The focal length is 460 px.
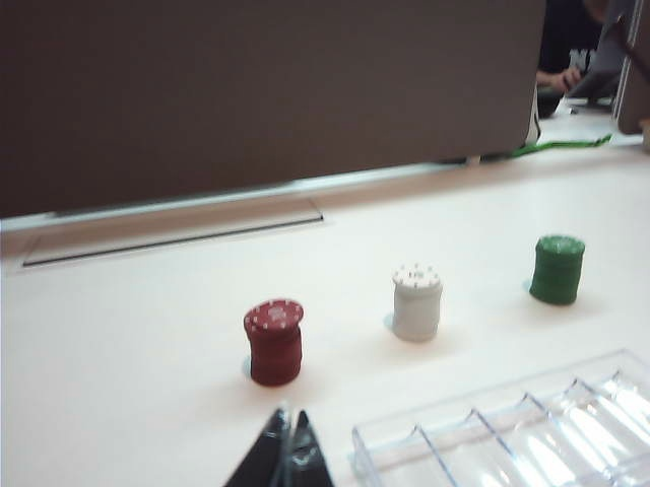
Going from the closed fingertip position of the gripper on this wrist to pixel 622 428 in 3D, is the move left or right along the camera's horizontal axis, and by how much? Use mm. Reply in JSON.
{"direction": "right", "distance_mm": 193}

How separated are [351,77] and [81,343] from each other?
0.504 meters

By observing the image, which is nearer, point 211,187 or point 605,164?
point 211,187

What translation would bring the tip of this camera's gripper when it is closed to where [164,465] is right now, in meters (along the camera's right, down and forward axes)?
(-0.096, 0.099, 0.193)

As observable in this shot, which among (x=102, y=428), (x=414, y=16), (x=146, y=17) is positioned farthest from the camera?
(x=414, y=16)

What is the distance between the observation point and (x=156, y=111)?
2.071 ft

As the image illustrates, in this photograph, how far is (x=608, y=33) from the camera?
0.800m

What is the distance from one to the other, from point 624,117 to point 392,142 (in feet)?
1.559

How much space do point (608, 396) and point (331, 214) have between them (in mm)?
414

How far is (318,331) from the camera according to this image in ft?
1.331

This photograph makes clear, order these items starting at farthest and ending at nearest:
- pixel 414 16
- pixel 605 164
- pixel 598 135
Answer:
pixel 598 135
pixel 605 164
pixel 414 16

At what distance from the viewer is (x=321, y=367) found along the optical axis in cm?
36.3

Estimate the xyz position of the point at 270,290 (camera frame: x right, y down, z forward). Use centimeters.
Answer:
(-6.5, 4.7, 47.4)

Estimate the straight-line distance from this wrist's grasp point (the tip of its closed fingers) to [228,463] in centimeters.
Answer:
22.3

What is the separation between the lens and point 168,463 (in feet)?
0.950

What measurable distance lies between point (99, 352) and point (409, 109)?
0.562 meters

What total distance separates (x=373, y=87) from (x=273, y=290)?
0.388m

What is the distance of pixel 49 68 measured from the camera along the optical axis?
0.574 m

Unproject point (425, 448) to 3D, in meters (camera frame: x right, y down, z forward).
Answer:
(0.057, 0.128, 0.289)

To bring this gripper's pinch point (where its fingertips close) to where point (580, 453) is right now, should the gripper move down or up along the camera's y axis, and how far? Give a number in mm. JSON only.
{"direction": "down", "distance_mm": 88}

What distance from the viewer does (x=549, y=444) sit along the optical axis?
0.940 feet

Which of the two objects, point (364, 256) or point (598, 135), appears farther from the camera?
point (598, 135)

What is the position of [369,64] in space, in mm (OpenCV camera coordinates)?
(53, -269, 688)

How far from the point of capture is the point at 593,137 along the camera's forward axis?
0.976m

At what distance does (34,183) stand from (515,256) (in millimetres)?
626

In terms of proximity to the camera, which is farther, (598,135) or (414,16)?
(598,135)

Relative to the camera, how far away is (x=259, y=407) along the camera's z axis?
329mm
